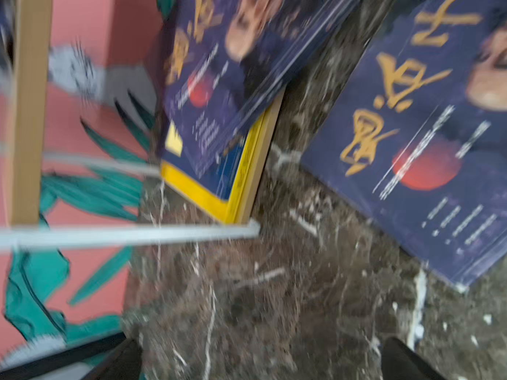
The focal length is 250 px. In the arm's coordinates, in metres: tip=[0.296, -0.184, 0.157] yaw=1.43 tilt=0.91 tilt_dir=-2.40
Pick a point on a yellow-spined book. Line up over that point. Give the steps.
Yellow-spined book: at (223, 193)
Where the gripper would land: (385, 286)
Gap right in the image ≈ -0.128 m
Gap up in the image ≈ 0.077 m
Image right, in the arm's axes = (cos(yaw), sin(yaw)) = (cos(1.43), sin(1.43)) = (0.140, 0.990)
Image up, in the arm's axes = (-sin(yaw), cos(yaw)) = (-0.990, 0.140)
Move = gap right × image right + gap up × image up = -0.128 × (0.140, 0.990) + 0.077 × (-0.990, 0.140) = (-0.094, -0.116) m
Target = tip + move = (0.296, -0.184) + (-0.094, -0.116) = (0.202, -0.300) m
Distance to move = √((-0.094)² + (-0.116)²) = 0.149 m
Already lined up (within 0.02 m)? 0.149 ≥ 0.02, so no
